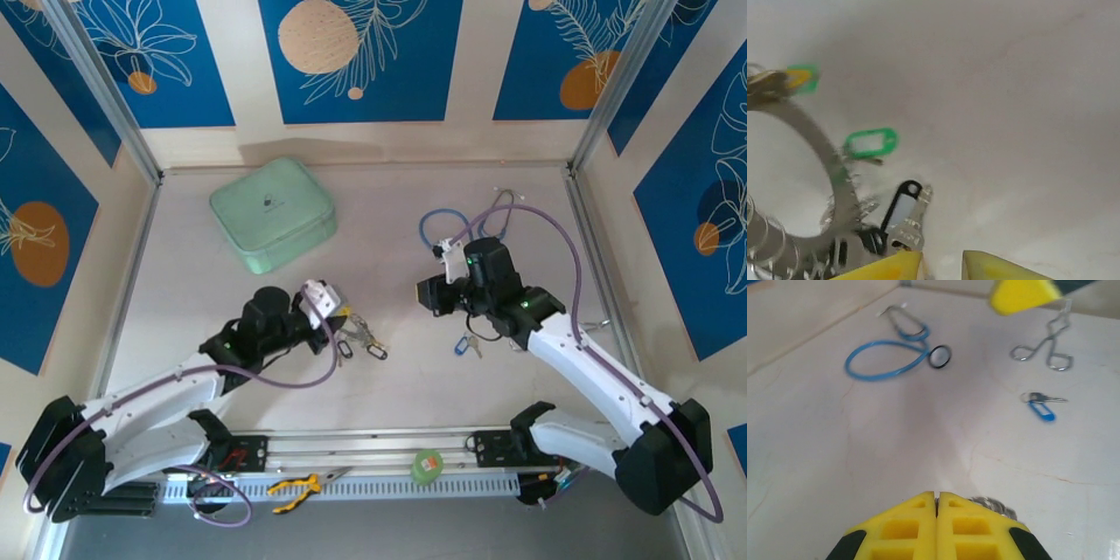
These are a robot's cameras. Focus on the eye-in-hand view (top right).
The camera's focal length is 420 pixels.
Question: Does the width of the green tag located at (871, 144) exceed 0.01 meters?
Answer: yep

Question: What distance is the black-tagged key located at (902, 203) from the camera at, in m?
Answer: ~0.303 meters

